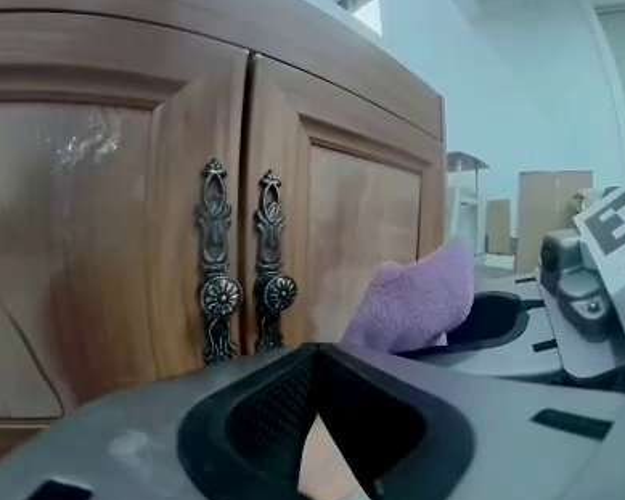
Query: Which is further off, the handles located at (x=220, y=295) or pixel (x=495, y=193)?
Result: Pixel (x=495, y=193).
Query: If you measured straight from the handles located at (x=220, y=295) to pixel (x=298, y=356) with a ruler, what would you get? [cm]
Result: ~4.9 centimetres.
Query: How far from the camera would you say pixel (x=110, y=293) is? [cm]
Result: ~10.7 centimetres.
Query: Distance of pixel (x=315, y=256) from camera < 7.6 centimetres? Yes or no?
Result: No.
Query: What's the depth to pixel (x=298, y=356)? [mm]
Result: ~98 millimetres.
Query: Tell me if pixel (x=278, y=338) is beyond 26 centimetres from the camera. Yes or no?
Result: No.
